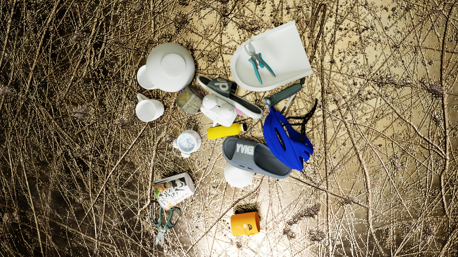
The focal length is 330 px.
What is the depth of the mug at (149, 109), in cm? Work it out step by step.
Edges: (144, 95), (144, 121)
Real size parallel to the image plane ≈ 10.0 cm
Size in the image = 121 - 95 = 26 px
Depth = focal length × real size / size in the image = 330 × 10.0 / 26 = 126.9 cm
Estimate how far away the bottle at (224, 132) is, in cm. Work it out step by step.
Edges: (207, 134), (246, 126)
Real size parallel to the image plane ≈ 14.9 cm
Size in the image = √((246 - 207)² + (134 - 126)²) = 40 px
Depth = focal length × real size / size in the image = 330 × 14.9 / 40 = 122.9 cm
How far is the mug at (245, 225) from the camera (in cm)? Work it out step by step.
Edges: (230, 223), (259, 223)
Real size parallel to the image plane ≈ 11.1 cm
Size in the image = 259 - 230 = 29 px
Depth = focal length × real size / size in the image = 330 × 11.1 / 29 = 126.3 cm
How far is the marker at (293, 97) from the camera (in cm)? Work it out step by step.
Edges: (305, 77), (282, 113)
Real size parallel to the image plane ≈ 15.0 cm
Size in the image = √((305 - 282)² + (113 - 77)²) = 43 px
Depth = focal length × real size / size in the image = 330 × 15.0 / 43 = 115.1 cm
